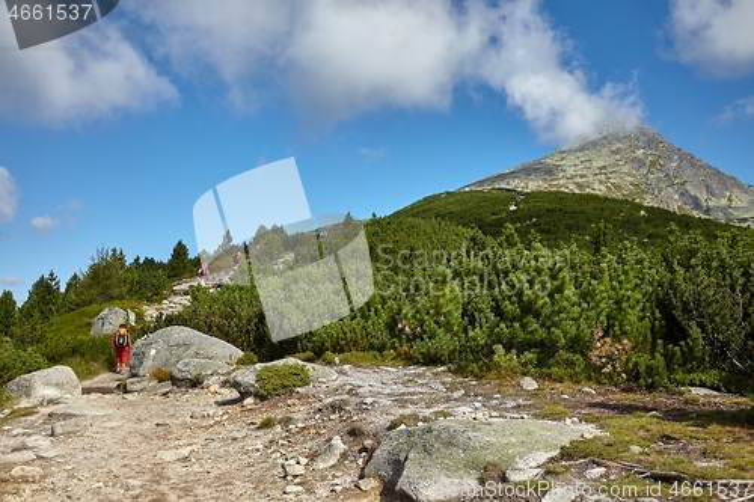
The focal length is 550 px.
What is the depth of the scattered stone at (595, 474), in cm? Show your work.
Edge pixels: (583, 475), (607, 470)
Physical span ≈ 20.8 cm
Span in the image = sqrt((607 - 583)^2 + (475 - 470)^2) = 25 px
Depth = focal length * physical span / span in the image = 550 * 20.8 / 25 = 457.6 cm
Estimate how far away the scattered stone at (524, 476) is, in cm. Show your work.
Edge pixels: (504, 475), (543, 473)
Physical span ≈ 34.5 cm
Span in the image = sqrt((543 - 504)^2 + (475 - 473)^2) = 39 px
Depth = focal length * physical span / span in the image = 550 * 34.5 / 39 = 486.5 cm
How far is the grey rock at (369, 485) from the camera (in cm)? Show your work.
Edge pixels: (356, 487), (378, 481)
Physical span ≈ 23.4 cm
Span in the image = sqrt((378 - 356)^2 + (487 - 481)^2) = 23 px
Depth = focal length * physical span / span in the image = 550 * 23.4 / 23 = 559.6 cm
